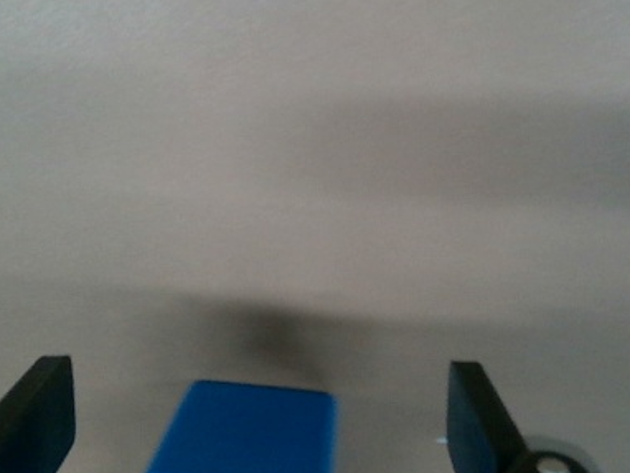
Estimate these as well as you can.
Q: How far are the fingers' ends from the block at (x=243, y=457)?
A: 2.8 centimetres
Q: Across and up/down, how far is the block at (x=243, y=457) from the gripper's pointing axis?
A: left by 0.7 centimetres, down by 2.6 centimetres
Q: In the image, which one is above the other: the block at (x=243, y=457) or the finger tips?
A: the finger tips
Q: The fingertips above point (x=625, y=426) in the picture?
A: yes
